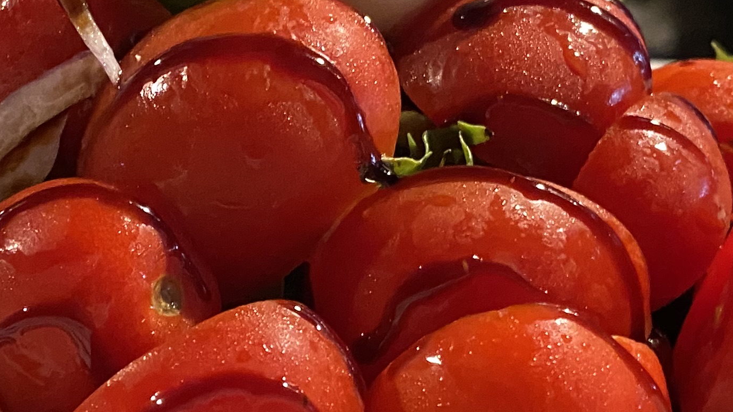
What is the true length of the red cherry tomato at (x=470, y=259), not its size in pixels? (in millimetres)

33 mm

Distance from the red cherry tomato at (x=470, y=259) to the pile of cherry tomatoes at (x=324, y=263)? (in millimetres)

17 mm

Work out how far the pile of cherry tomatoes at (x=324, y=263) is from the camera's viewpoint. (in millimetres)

232 mm

